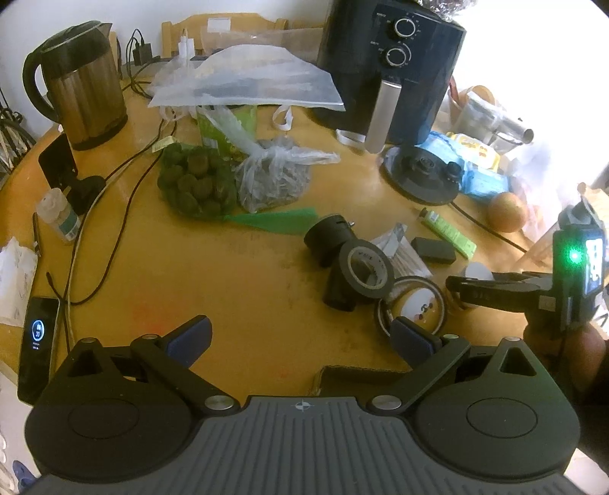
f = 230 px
- Does pixel (266, 359) or pixel (473, 382) sit farther from the camera? Answer in JSON.
- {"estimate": "pixel (266, 359)"}
- Does pixel (351, 423) or pixel (322, 365) sit farther from the camera? Answer in JSON.
- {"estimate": "pixel (322, 365)"}
- Does pixel (340, 300) or pixel (438, 435) sit farther from the camera? Answer in JSON.
- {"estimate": "pixel (340, 300)"}
